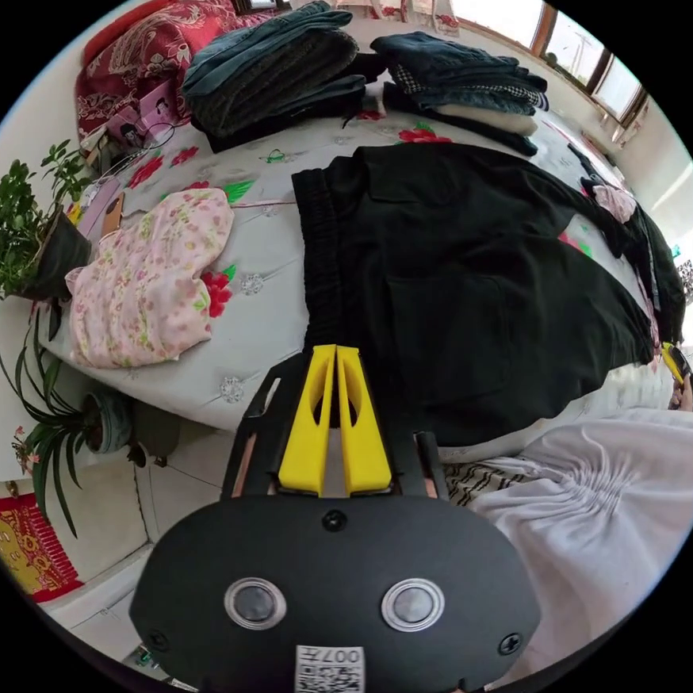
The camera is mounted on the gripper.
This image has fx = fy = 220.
**From where the camera stands, is the point at (x=453, y=205) or the point at (x=171, y=490) closer?
(A) the point at (x=171, y=490)
(B) the point at (x=453, y=205)**
(B) the point at (x=453, y=205)

**From where the camera stands, is the point at (x=185, y=271) or the point at (x=208, y=407) closer?
(A) the point at (x=208, y=407)
(B) the point at (x=185, y=271)**
(B) the point at (x=185, y=271)

**Tell me the distance between the camera and the point at (x=387, y=230).
(A) 21.6 cm
(B) 33.4 cm**
(B) 33.4 cm

**The point at (x=483, y=220) — depth?
(A) 34.1 cm
(B) 17.6 cm**
(A) 34.1 cm

**the depth at the point at (x=362, y=220)?
(A) 330.0 cm
(B) 72.0 cm
(C) 33.6 cm
(D) 154.2 cm**
(C) 33.6 cm

